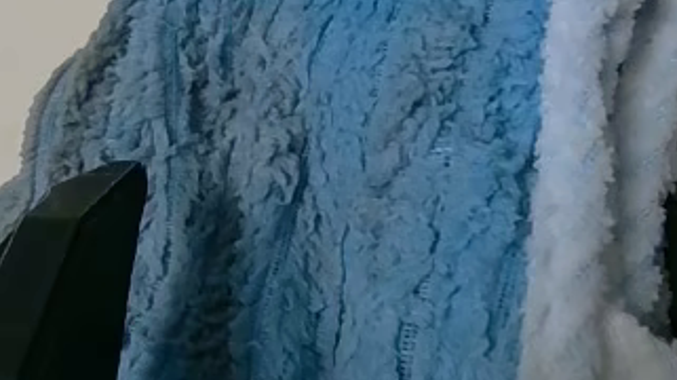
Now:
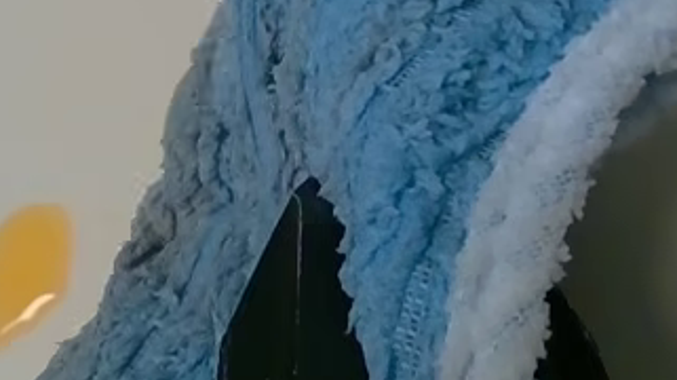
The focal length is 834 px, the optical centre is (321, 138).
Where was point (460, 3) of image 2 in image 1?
moved
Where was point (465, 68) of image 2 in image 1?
moved
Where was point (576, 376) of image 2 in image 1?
on the gripper
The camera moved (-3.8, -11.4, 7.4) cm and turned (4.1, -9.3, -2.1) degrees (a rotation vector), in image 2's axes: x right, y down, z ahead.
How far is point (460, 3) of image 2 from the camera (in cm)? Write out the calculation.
Match in image 1: it moved, so can't triangulate
Depth ~ 9.4 cm
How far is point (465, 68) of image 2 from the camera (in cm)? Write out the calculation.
Match in image 1: it moved, so can't triangulate
Depth ~ 9.0 cm
